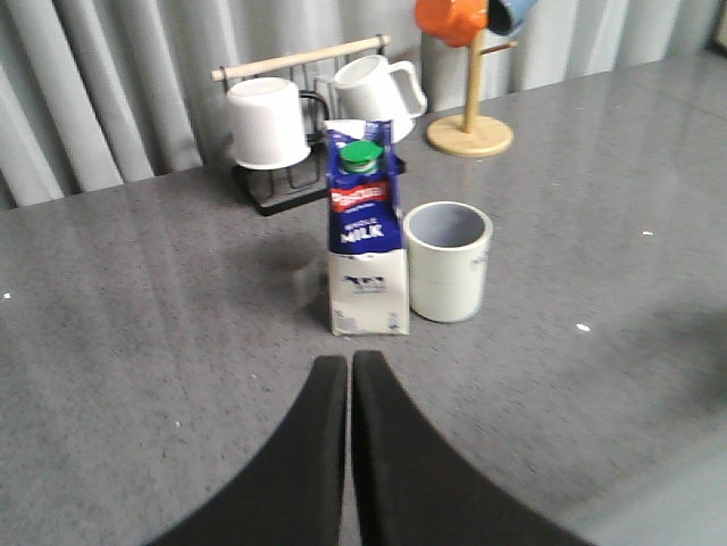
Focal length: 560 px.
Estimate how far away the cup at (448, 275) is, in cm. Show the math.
True span ≈ 12.3 cm
Edges: (448, 201), (448, 322)
Apparent span = 322 - 201 = 121 px
Distance from the camera = focal length * true span / apparent span = 560 * 12.3 / 121 = 56.9 cm
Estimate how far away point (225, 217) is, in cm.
74.0
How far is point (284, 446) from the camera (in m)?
0.079
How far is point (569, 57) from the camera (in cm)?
102.8
